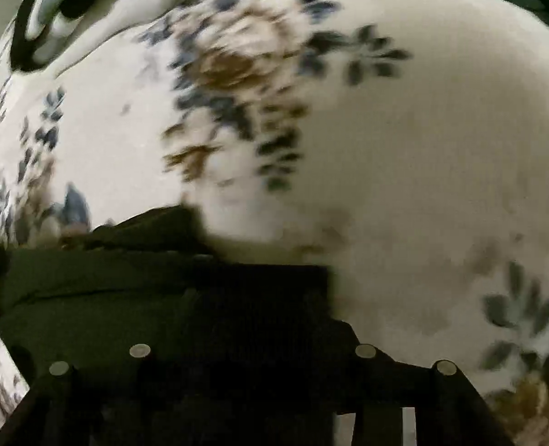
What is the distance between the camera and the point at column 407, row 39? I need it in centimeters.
Roughly 16.8 centimeters.
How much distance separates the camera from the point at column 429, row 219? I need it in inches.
That's 6.3 inches.
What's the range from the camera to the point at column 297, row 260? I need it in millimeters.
About 178 millimeters.
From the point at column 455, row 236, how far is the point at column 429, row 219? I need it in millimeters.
Approximately 22 millimeters.
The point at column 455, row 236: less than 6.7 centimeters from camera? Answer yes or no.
no
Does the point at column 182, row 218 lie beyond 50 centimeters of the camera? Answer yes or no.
no
